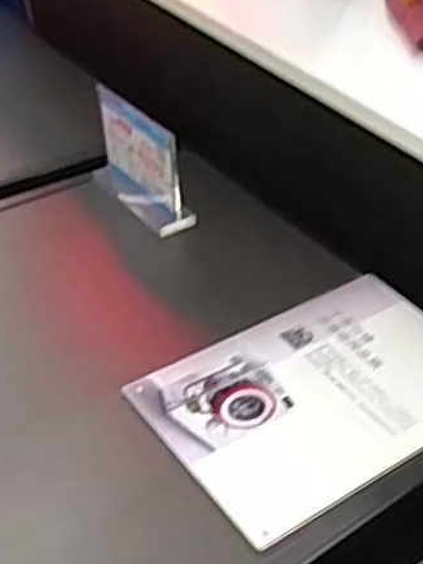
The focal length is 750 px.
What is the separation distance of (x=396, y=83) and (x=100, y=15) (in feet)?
1.763

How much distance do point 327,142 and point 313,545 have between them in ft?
1.595

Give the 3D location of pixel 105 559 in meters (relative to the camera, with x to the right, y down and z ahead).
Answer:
(-0.081, 0.209, 0.554)

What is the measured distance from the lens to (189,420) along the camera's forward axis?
0.646m

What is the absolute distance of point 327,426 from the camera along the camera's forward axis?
634 millimetres

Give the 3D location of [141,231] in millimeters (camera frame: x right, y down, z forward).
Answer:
(-78, -54, 892)

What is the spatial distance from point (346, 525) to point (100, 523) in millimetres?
193

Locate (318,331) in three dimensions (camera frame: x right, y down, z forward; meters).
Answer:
(0.105, 0.048, 0.729)

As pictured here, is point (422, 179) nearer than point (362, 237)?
Yes

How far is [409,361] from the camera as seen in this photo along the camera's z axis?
0.693 meters

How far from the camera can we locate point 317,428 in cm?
63.2

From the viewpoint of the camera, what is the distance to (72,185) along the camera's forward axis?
0.961 metres

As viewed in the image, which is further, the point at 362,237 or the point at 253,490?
the point at 362,237

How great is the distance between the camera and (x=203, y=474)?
0.597 meters

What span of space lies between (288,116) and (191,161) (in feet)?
0.618

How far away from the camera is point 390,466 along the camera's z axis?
602 millimetres

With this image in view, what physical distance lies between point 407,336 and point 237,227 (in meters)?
0.267

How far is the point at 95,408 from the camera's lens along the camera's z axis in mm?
690

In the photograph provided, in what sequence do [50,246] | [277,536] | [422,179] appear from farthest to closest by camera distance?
[50,246], [422,179], [277,536]

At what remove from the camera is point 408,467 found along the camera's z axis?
59.8cm

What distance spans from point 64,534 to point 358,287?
38.6 cm

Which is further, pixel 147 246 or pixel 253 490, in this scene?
pixel 147 246

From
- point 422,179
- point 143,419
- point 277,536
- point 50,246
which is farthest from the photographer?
point 50,246
